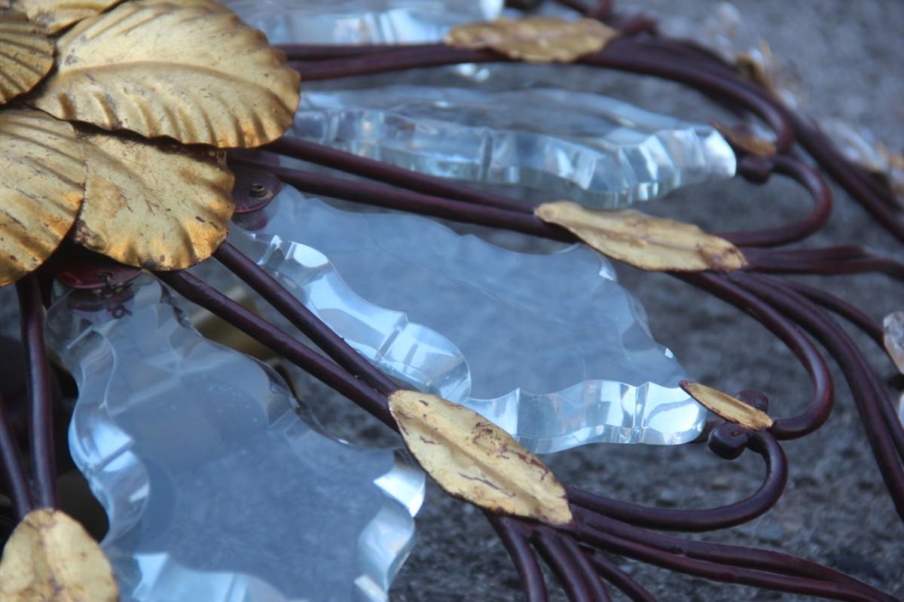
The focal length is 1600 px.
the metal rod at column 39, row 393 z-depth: 24.1 cm
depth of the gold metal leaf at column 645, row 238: 28.6 cm
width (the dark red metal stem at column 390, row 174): 0.3 cm
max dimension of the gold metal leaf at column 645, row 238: 3.9 cm
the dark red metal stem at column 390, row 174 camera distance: 28.6 cm
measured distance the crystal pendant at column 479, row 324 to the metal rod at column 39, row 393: 7.1 cm
